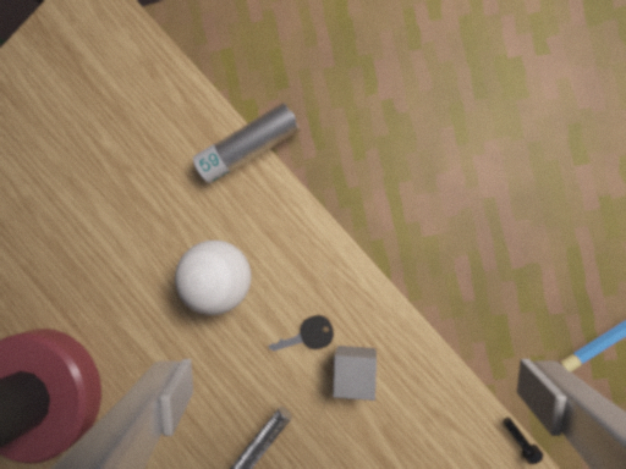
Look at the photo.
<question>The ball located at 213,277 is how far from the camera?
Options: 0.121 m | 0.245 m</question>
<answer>0.245 m</answer>
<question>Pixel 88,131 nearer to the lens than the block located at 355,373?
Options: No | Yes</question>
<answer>No</answer>
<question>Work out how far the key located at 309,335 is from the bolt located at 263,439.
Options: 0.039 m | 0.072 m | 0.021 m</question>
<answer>0.072 m</answer>
